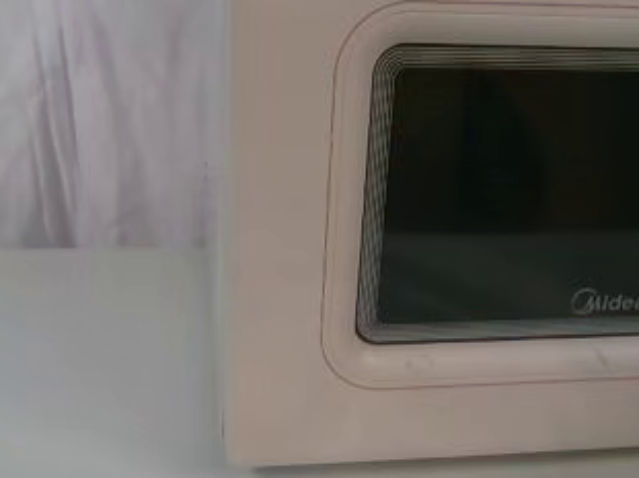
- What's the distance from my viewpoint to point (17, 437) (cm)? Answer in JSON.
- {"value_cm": 39.4}
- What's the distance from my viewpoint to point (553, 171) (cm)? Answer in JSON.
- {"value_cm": 33.0}
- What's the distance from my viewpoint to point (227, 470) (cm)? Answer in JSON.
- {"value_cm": 37.8}
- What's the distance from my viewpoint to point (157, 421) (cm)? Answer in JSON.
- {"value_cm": 41.4}
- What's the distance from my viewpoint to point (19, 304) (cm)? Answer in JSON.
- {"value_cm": 53.2}
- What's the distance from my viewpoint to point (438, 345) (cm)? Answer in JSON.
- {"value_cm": 35.3}
